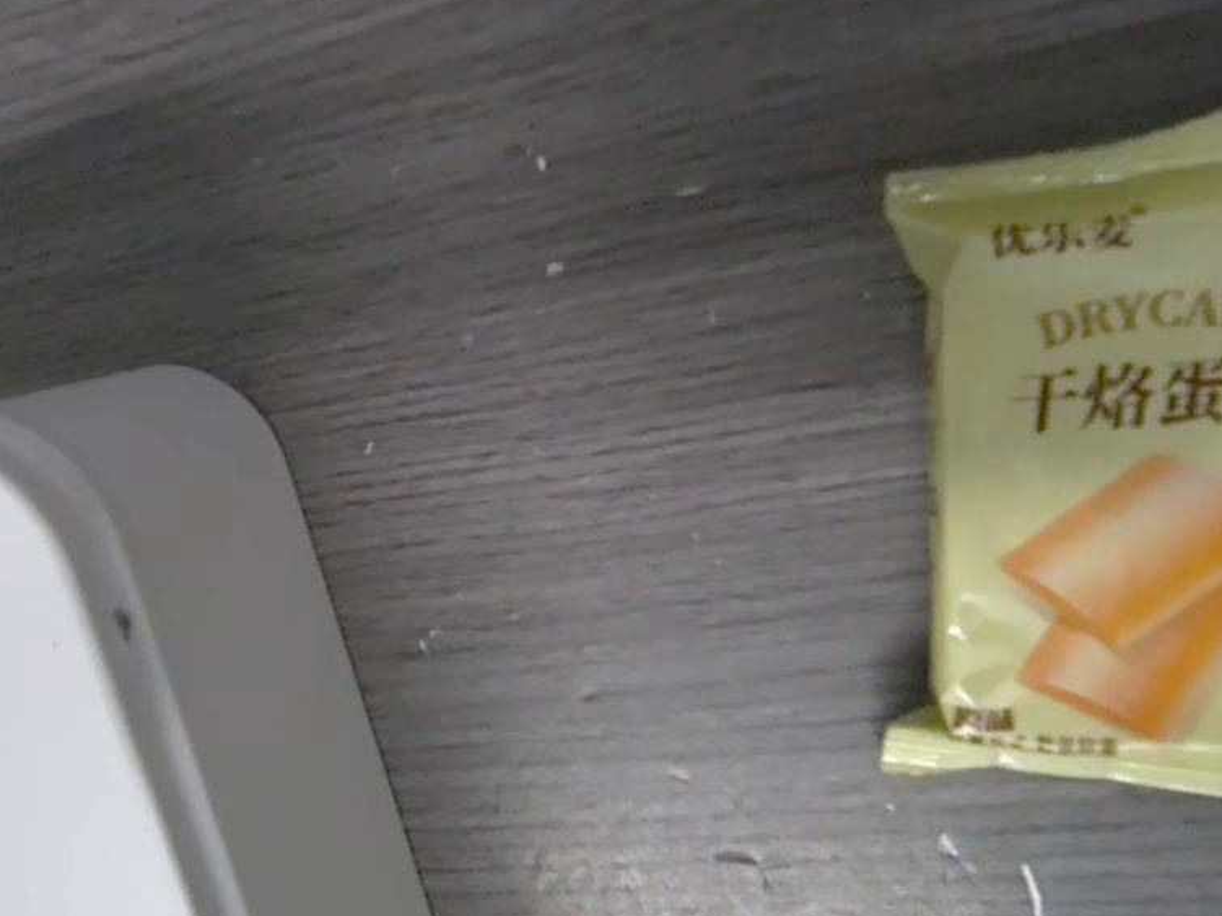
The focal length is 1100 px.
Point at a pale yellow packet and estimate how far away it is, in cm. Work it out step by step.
Pixel: (1149, 277)
Endpoints: (1095, 776), (1161, 132)
Apparent size = √((1161 − 1095)² + (776 − 132)²) = 647 px
Actual size ≈ 7.5 cm
Distance from the camera = focal length × actual size / apparent size = 1100 × 7.5 / 647 = 12.8 cm
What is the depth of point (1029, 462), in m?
0.14
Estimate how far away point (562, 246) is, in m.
0.16
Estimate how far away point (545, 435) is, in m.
0.17
